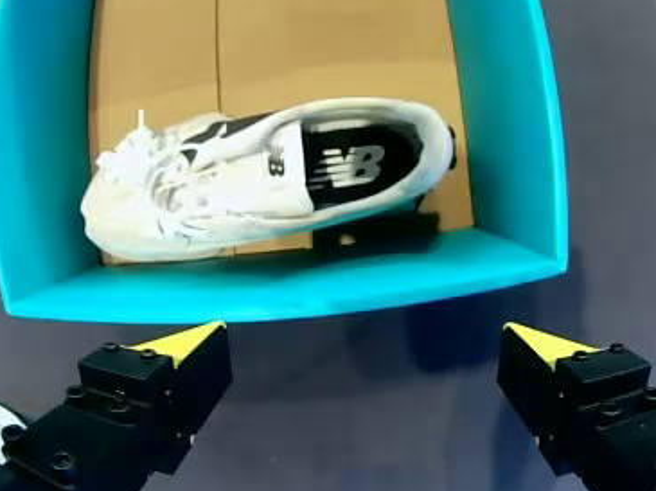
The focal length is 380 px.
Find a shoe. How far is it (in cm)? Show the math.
Position in the image: (203, 186)
Edges: (261, 115), (273, 237)
Size in the image = sqrt((273 - 261)^2 + (237 - 115)^2) = 123 px
Real size: about 7.1 cm
Distance from the camera = focal length * real size / size in the image = 380 * 7.1 / 123 = 21.9 cm
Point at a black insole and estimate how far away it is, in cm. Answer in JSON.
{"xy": [354, 162], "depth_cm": 26.7}
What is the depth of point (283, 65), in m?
0.306
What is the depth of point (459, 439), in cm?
34.0
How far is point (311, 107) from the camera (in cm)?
21.9
